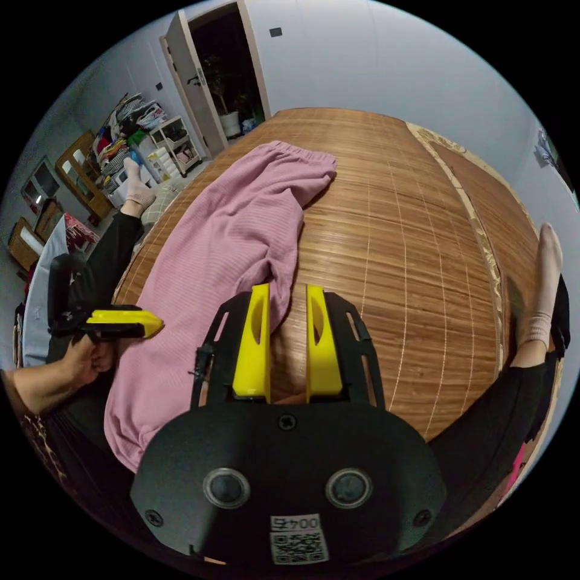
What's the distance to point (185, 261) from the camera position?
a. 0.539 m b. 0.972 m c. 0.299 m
c
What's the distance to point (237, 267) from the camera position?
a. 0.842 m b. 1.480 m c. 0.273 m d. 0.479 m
c
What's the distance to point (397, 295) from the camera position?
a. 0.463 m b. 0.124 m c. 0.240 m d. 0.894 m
c
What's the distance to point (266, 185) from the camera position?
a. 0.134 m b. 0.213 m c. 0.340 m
c
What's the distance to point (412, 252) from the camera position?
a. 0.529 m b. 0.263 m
b
